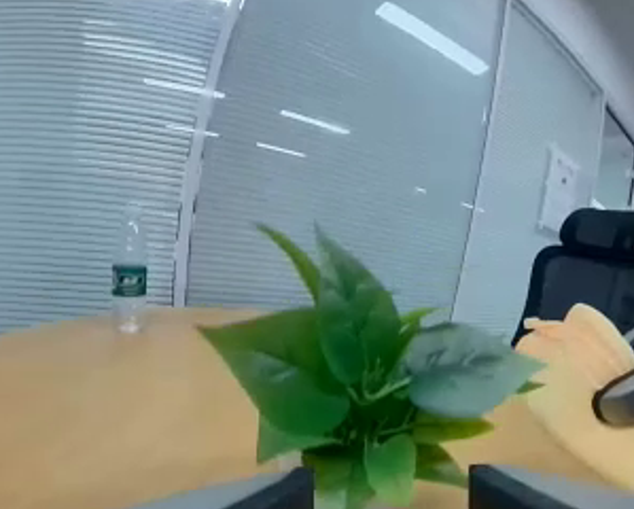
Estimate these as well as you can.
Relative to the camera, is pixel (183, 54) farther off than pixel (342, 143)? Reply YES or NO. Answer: NO
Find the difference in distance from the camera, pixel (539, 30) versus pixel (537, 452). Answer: ~107 centimetres
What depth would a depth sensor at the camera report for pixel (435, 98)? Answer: ~118 centimetres
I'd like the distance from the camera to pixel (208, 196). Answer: ~97 centimetres
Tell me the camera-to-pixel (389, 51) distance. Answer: ~110 centimetres
